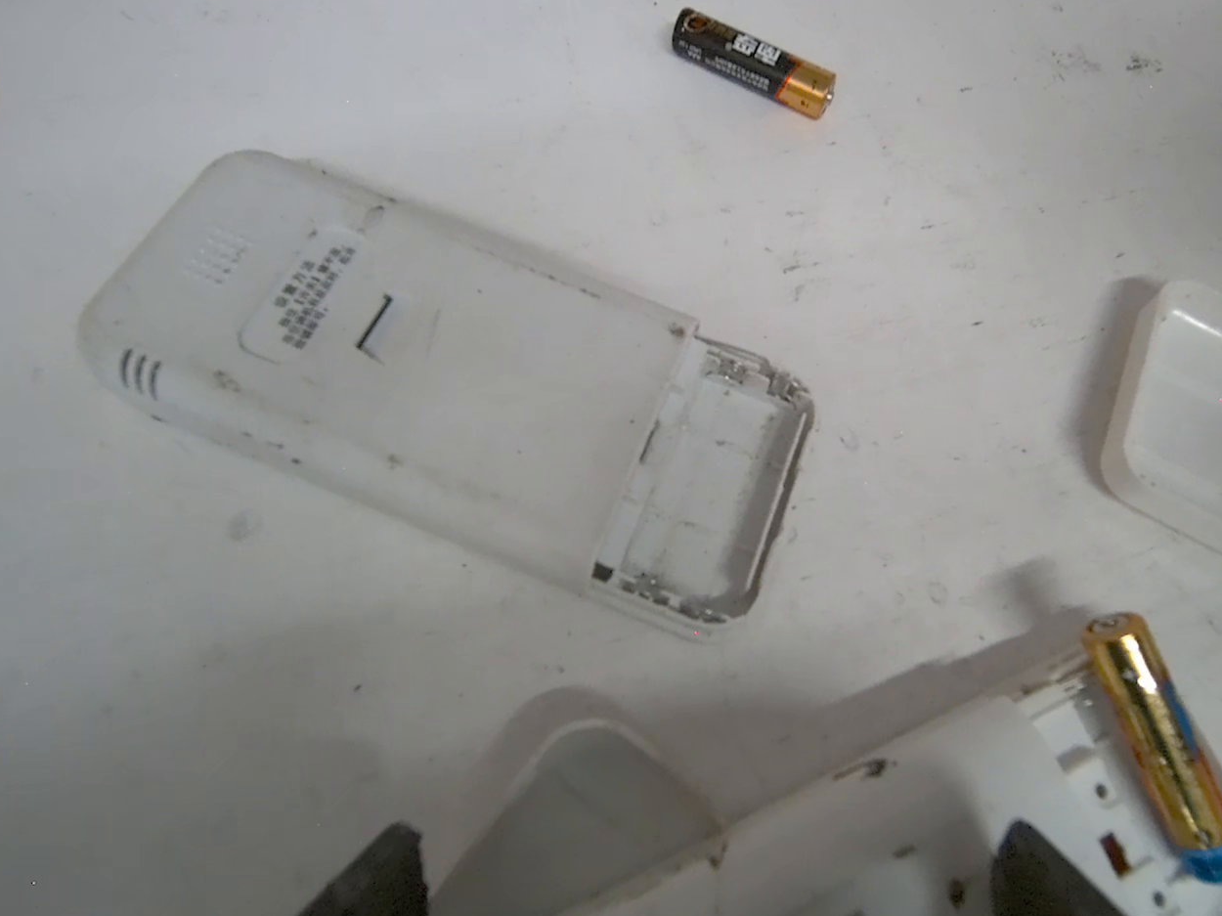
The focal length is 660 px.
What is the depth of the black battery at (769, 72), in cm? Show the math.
Actual span ≈ 4.3 cm
Opposite edges: (673, 28), (830, 100)
Apparent span = √((830 - 673)² + (100 - 28)²) = 173 px
Distance from the camera = focal length · actual span / apparent span = 660 · 4.3 / 173 = 16.4 cm
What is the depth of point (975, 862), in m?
0.099
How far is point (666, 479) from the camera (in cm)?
12.7
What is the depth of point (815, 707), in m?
0.120
